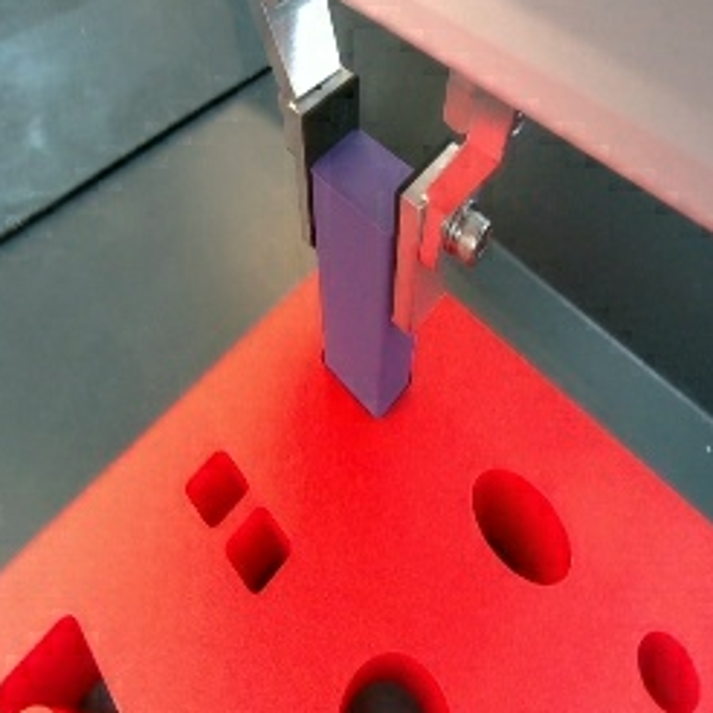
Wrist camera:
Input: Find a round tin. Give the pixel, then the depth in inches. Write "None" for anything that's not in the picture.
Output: None
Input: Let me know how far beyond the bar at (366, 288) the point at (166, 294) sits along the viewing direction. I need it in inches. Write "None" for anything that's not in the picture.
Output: 5.1 inches
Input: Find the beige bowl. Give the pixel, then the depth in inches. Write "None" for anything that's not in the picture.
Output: None
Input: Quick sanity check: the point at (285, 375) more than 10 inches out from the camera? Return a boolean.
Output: False
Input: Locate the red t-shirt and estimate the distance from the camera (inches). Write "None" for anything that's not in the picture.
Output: None
